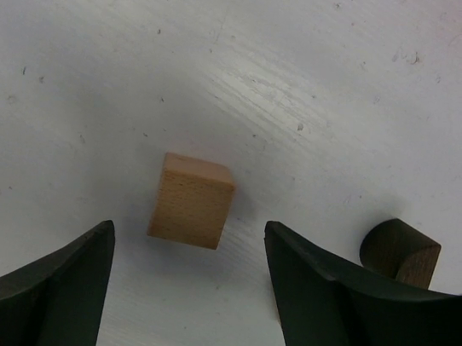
Ignore everything else; how wide is the tan cube @ (198, 187) in metres? Return JSON.
Answer: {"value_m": 0.028}
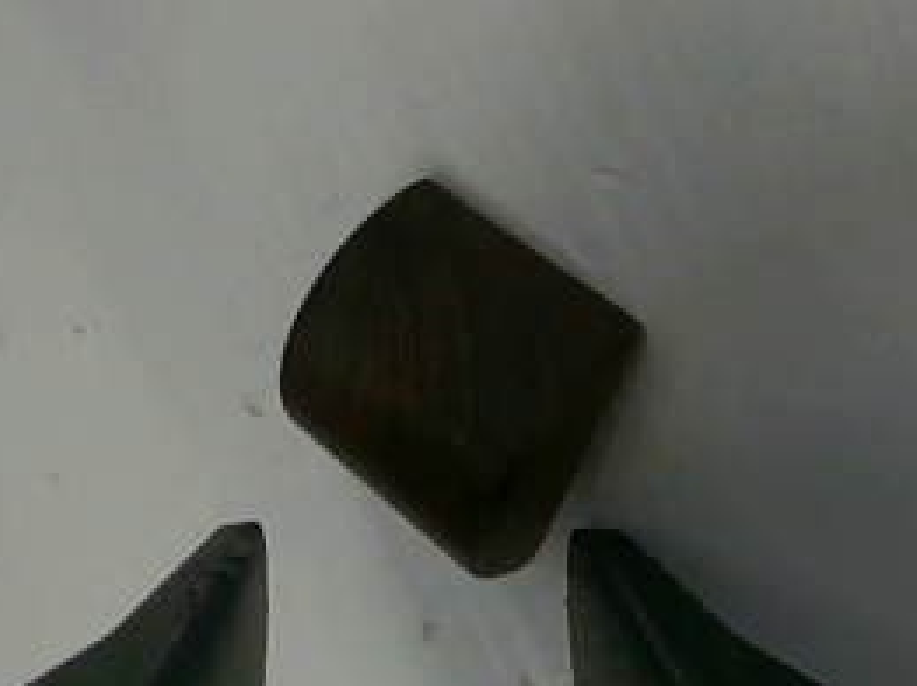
Ignore everything else; how wide is the dark brown rounded wood block @ (449, 365) in metres? Return JSON.
Answer: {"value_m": 0.033}
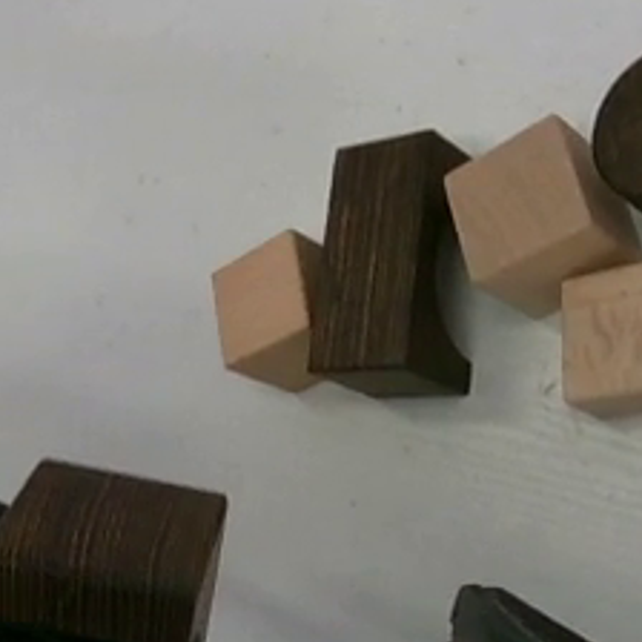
Ignore everything else; how wide is the pale tan block @ (537, 222) in metres? Return JSON.
Answer: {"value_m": 0.033}
